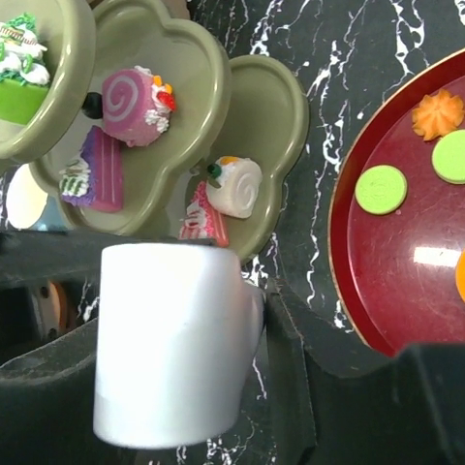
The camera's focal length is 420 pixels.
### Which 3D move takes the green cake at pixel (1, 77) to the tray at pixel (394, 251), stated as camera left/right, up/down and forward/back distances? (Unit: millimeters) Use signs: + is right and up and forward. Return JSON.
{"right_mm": 265, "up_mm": -99, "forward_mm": 141}

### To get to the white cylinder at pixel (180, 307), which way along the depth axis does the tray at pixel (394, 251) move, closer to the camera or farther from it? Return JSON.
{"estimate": "closer"}

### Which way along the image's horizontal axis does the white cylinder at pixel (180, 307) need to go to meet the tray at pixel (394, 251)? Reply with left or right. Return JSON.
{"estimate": "right"}

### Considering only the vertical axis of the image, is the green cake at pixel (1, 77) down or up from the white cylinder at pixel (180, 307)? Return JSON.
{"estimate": "up"}

